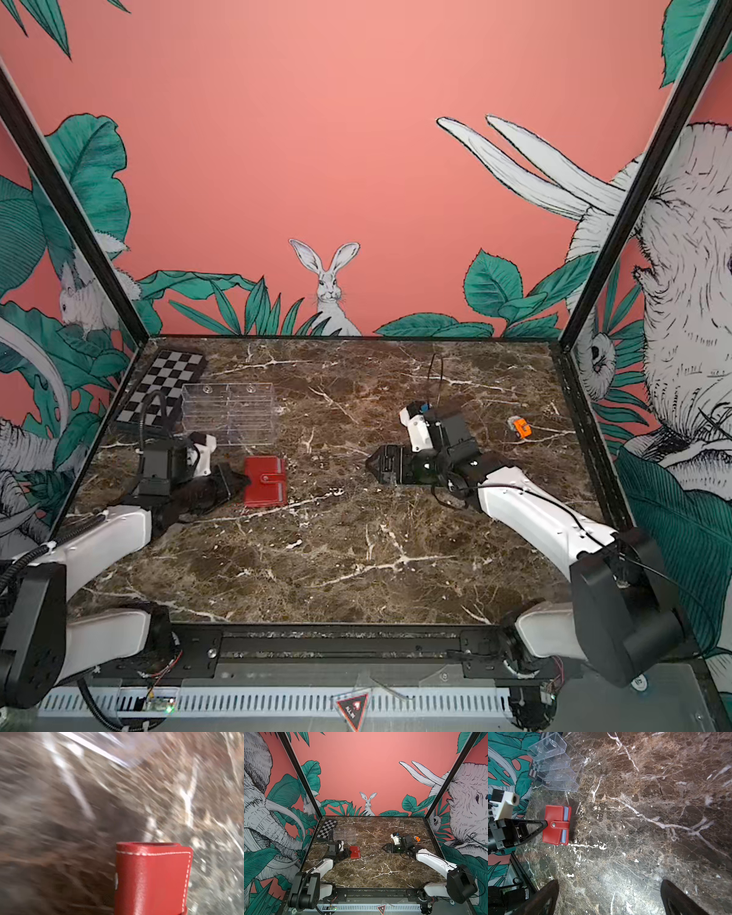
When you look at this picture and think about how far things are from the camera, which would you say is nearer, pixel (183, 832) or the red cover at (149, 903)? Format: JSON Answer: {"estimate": "red cover at (149, 903)"}
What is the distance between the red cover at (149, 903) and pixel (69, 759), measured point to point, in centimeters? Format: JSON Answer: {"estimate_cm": 9.6}
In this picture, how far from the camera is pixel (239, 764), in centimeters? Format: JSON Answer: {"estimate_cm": 30.7}
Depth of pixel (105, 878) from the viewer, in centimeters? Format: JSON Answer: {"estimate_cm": 14.6}
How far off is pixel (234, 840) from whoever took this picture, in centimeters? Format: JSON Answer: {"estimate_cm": 27.7}
